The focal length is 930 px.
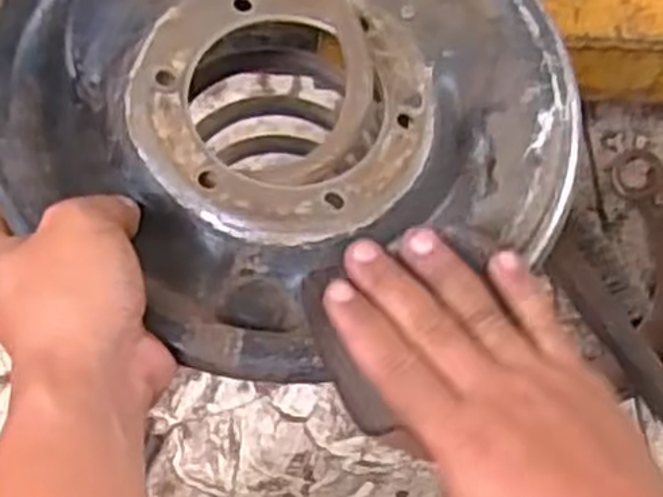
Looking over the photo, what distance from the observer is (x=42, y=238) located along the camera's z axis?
35.7 cm

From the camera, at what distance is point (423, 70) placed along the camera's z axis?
46.2 cm

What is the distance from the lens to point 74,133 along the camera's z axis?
0.440 metres

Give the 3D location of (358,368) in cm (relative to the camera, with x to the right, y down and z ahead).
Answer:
(1.0, 4.9, 37.1)

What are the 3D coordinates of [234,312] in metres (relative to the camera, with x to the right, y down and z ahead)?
(-0.043, 0.030, 0.408)

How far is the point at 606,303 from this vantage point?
0.691m

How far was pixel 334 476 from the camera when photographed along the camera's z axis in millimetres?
679

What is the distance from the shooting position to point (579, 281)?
70.6 centimetres

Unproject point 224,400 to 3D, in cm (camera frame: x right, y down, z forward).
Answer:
(-8.2, 11.8, 69.7)

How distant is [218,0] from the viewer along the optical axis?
0.467 m

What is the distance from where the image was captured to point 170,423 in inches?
27.05

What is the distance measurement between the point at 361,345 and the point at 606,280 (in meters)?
0.374

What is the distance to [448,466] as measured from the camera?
1.154 feet
